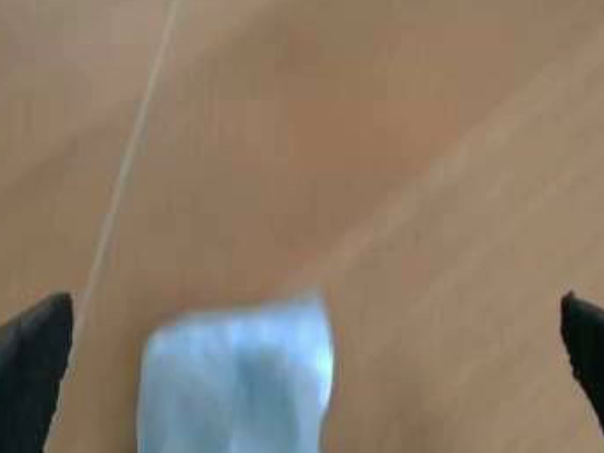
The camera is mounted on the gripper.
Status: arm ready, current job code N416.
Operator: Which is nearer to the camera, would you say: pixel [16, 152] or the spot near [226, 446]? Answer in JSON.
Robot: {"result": "spot near [226, 446]"}
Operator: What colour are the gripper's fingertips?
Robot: Black
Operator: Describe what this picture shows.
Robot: A blurry view of a brown, wood-like surface with a pale blue-white object at the bottom and a black gripper fingertip at each side.
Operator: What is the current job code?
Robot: The current job code is N416.
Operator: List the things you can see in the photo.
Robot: Two dark gripper fingertips, a blurry pale blue-white object, and a brown surface with a thin pale line across it.
